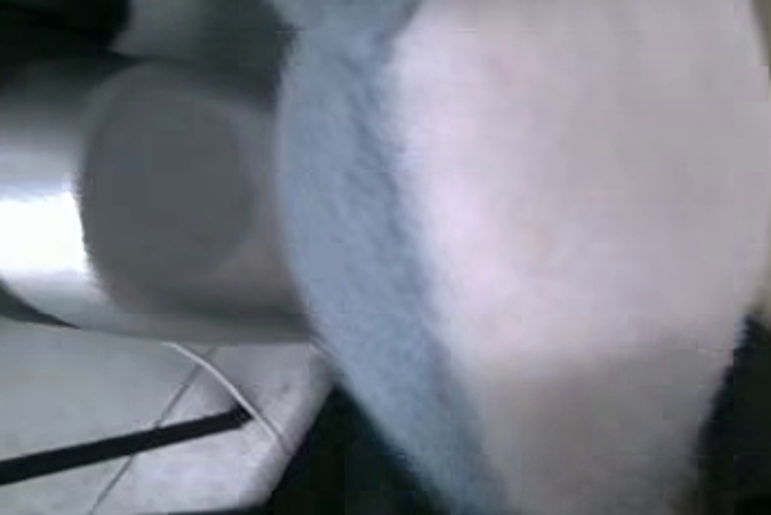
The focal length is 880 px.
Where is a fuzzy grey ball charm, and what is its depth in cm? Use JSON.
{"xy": [518, 191], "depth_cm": 5.6}
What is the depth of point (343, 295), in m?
0.061
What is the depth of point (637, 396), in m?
0.062
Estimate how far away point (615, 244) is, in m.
0.059
